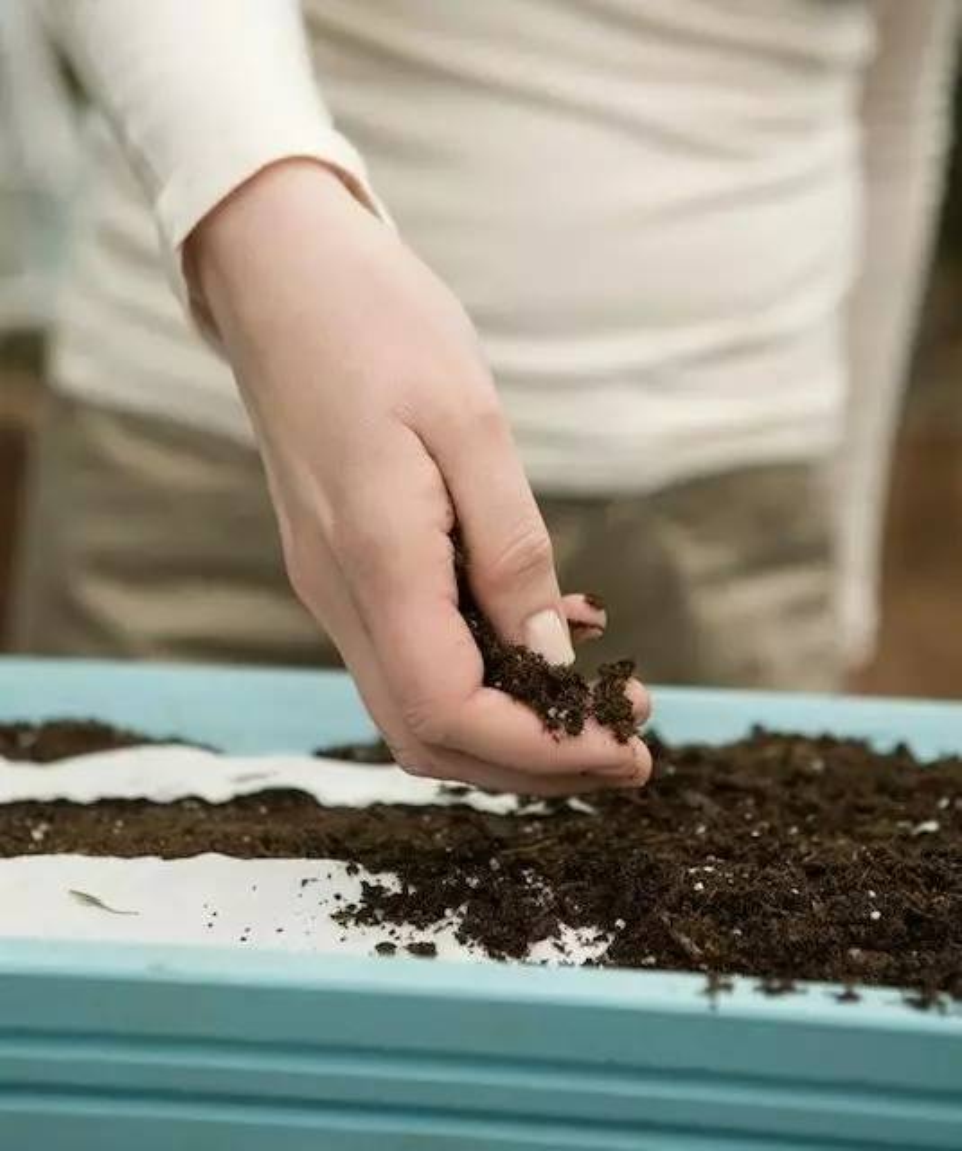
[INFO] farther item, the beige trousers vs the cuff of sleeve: The beige trousers
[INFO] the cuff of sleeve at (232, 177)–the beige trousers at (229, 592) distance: 41.1 cm
